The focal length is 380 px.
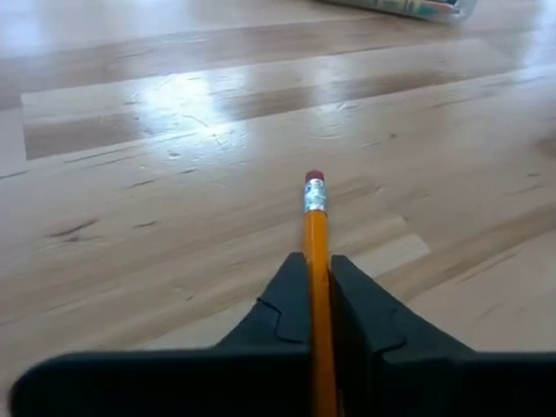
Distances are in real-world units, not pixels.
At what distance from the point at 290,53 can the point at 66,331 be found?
0.105 m

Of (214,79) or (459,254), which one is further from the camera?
(214,79)

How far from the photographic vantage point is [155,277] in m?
0.073

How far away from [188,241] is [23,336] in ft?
0.104

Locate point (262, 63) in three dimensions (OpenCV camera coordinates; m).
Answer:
(-0.005, -0.047, 0.122)

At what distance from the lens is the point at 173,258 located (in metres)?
0.075

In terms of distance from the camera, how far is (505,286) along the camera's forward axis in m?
0.075

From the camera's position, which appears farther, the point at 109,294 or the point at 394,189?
the point at 394,189

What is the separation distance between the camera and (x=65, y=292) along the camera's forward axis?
2.75 inches

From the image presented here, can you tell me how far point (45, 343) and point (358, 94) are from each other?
0.100 meters

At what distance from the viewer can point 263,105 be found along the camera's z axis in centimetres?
10.7

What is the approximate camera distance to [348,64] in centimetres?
12.6

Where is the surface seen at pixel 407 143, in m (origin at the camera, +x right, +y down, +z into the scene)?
(0.036, -0.018, 0.102)

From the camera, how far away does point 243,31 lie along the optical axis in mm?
137

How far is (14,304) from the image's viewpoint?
68 millimetres

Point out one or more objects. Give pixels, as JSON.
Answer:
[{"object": "orange pencil", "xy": [316, 248]}]

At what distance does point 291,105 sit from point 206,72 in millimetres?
30
